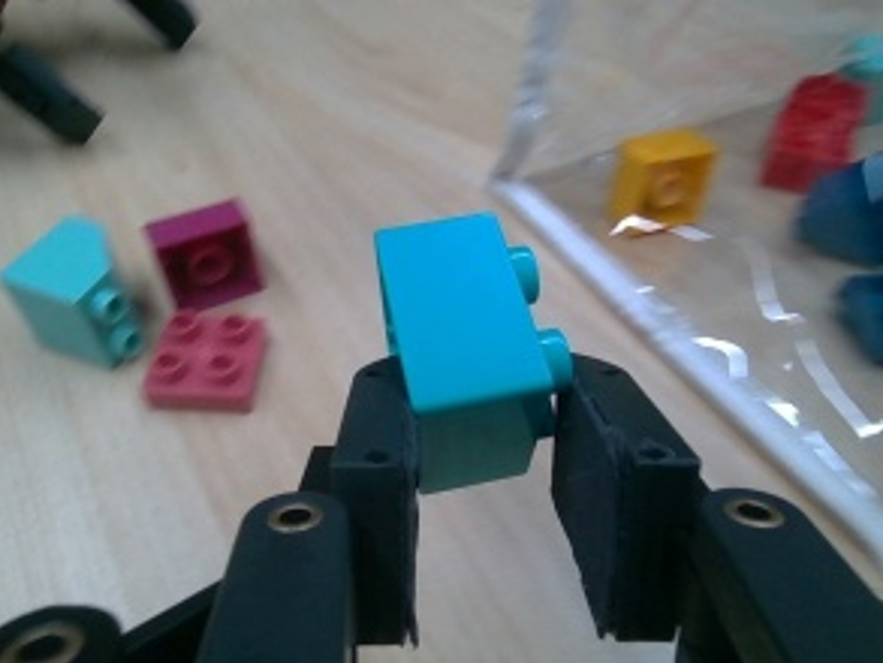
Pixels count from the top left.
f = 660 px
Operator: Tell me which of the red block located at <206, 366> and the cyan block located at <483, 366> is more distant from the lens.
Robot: The red block is the farther one.
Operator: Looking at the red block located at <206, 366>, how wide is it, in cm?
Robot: About 3.2 cm across.
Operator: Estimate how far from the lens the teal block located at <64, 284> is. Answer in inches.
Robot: About 7.5 in.
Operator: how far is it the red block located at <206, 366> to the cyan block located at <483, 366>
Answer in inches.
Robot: Somewhere around 5.0 in.
